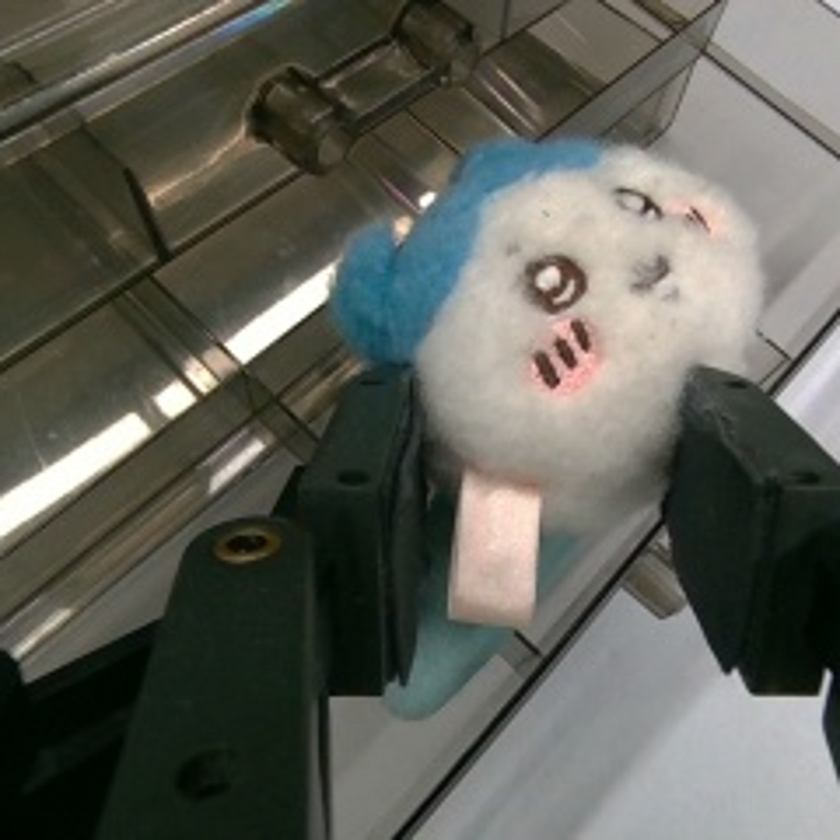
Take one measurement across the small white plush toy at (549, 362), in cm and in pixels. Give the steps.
Physical span ≈ 4.2 cm
Edge pixels: (417, 223), (663, 483)
Span in the image = √((663 − 417)² + (483 − 223)²) = 358 px
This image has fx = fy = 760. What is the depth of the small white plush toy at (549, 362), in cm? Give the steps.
Distance = focal length × physical span ÷ span in the image = 760 × 4.2 ÷ 358 = 8.9 cm
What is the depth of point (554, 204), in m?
0.09
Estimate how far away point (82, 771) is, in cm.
6.1
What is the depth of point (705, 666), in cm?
16.2
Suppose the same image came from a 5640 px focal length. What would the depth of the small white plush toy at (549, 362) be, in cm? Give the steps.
Distance = focal length × physical span ÷ span in the image = 5640 × 4.2 ÷ 358 = 66.2 cm
